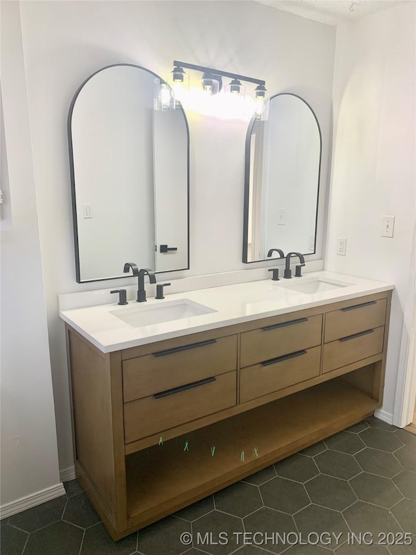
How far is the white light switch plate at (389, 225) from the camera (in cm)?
250.4
